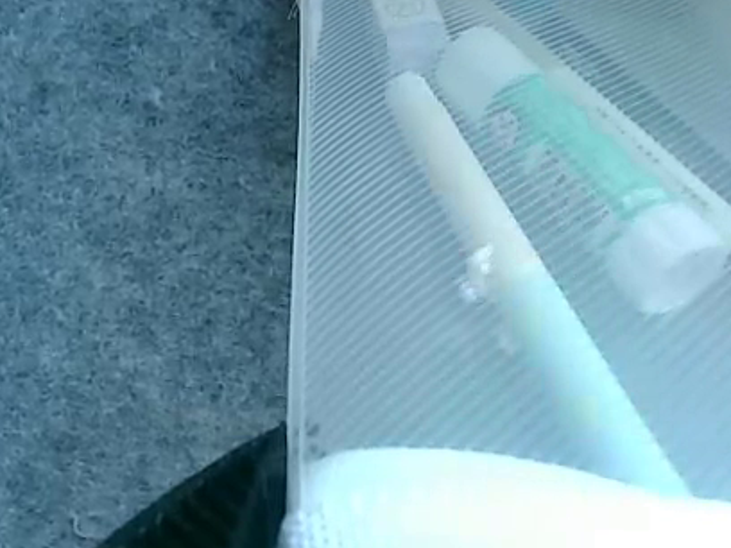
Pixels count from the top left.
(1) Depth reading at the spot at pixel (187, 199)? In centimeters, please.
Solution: 24.2 cm.
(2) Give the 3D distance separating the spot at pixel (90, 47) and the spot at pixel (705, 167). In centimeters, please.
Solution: 17.8 cm.
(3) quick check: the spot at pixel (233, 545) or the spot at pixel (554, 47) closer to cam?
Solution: The spot at pixel (233, 545).
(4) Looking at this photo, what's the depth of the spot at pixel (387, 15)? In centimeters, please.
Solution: 22.5 cm.
